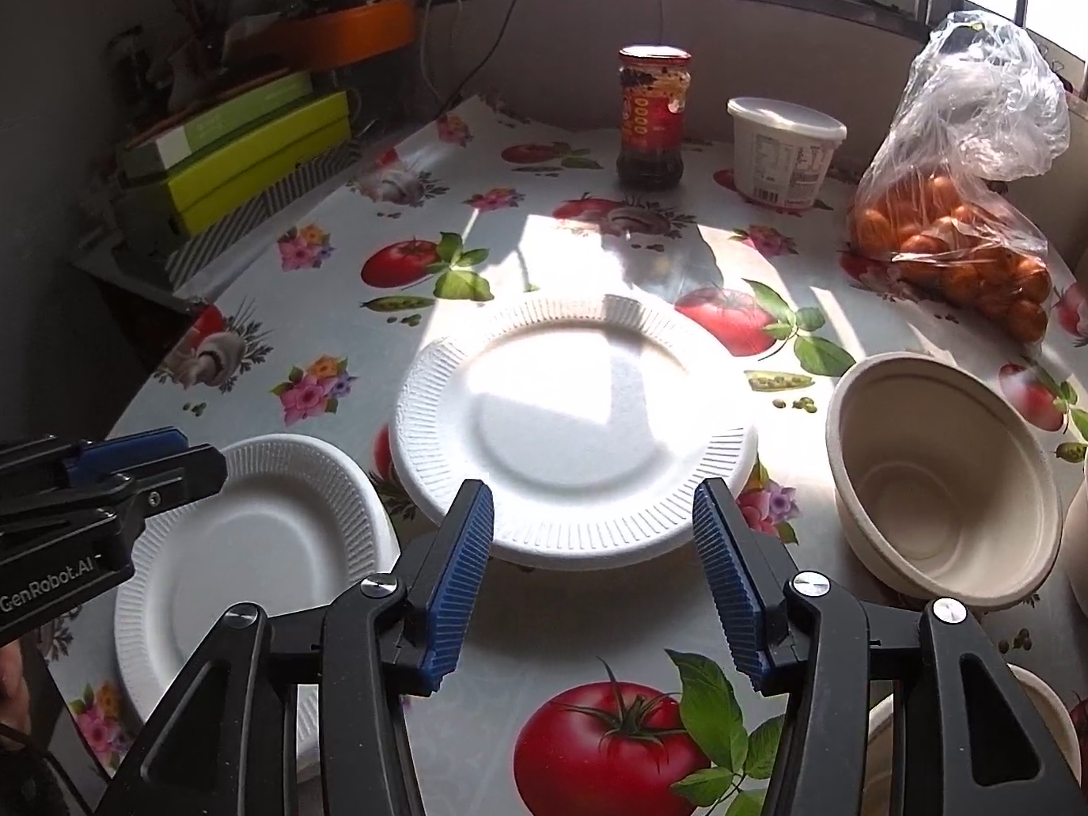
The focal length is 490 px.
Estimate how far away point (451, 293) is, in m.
0.325
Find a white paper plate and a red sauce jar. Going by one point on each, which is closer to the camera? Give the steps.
White paper plate: pixel (597, 411), depth ≈ 24.1 cm
Red sauce jar: pixel (653, 71), depth ≈ 36.5 cm
Compare the depths: 24.1 < 36.5
Answer: white paper plate
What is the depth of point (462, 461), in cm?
21.1
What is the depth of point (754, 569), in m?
0.081
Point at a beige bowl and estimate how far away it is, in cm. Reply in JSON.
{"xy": [948, 503], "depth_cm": 19.1}
